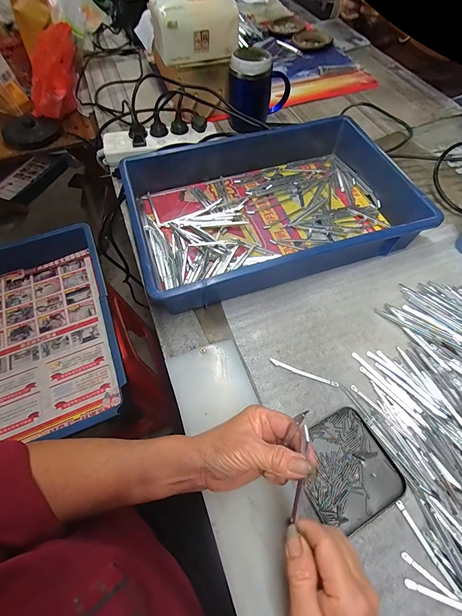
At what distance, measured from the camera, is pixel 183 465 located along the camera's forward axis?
0.255m

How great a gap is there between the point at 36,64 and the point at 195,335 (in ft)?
2.449

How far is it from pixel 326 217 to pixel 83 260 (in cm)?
53.3

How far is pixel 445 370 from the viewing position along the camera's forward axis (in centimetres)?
35.8

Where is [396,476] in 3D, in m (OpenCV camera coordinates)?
(0.180, 0.184, 0.313)

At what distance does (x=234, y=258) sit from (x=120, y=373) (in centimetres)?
25.6

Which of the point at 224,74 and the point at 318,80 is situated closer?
the point at 224,74

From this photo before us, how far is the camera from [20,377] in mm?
520

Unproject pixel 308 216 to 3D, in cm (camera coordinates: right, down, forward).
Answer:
(13.3, -15.9, 49.6)

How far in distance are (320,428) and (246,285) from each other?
0.664 ft

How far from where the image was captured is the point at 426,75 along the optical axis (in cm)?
88.3

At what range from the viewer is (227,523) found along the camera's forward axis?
0.950ft

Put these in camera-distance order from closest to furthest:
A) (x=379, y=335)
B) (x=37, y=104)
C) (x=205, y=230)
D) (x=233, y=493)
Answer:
(x=233, y=493) → (x=379, y=335) → (x=205, y=230) → (x=37, y=104)

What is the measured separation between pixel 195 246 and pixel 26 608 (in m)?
0.399

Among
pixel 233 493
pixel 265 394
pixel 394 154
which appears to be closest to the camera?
pixel 233 493

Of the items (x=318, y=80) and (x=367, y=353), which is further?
(x=318, y=80)

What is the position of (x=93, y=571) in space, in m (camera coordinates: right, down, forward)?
(-0.103, 0.198, 0.216)

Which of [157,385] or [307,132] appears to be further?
[157,385]

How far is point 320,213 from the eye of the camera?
1.629 ft

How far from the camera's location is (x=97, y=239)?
1190 mm

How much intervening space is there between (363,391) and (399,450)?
0.231 ft

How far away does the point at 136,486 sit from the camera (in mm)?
266

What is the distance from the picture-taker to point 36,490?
0.835 feet
